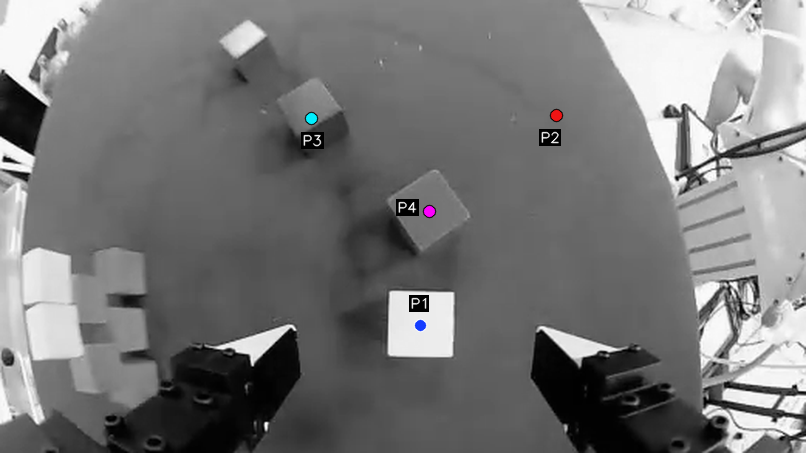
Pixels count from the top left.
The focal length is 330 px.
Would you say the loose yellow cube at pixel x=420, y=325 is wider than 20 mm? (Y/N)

Y

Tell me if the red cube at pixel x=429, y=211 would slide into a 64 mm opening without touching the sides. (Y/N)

Y

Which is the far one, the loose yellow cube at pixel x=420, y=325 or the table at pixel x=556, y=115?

The table

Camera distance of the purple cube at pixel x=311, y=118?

166 mm

